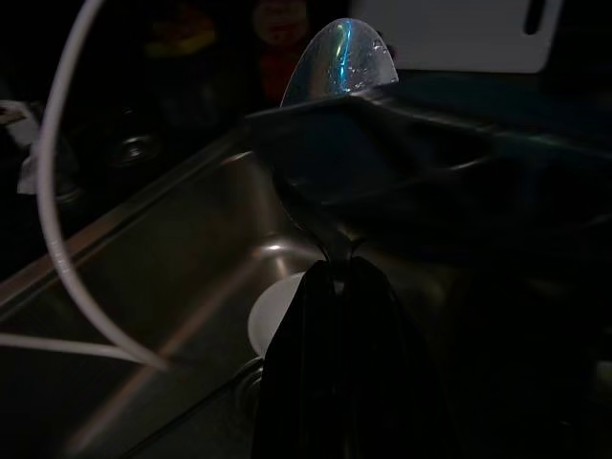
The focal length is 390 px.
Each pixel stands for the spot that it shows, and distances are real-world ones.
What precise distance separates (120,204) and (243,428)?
291mm

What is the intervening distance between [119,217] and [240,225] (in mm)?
177

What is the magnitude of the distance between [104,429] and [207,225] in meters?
0.265

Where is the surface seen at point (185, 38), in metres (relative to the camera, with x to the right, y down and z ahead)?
(-0.158, -0.237, 0.492)

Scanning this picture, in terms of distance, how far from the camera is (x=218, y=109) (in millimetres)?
557

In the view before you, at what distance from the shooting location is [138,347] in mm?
317

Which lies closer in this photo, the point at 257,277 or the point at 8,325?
the point at 8,325

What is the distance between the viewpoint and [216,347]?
0.512 meters

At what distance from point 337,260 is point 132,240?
406mm

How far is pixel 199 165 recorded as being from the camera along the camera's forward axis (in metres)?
0.516

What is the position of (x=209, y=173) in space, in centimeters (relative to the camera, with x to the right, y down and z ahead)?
(-13.2, -6.9, 51.6)

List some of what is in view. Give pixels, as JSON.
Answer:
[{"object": "shiny metal spoon", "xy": [339, 62]}]

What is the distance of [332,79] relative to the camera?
129mm

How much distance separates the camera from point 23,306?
1.193 ft

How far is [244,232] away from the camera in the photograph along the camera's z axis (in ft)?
1.912

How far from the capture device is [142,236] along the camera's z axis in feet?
1.487

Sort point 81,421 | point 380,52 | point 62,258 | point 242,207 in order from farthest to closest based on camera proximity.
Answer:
1. point 242,207
2. point 81,421
3. point 62,258
4. point 380,52

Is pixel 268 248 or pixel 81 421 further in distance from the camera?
pixel 268 248
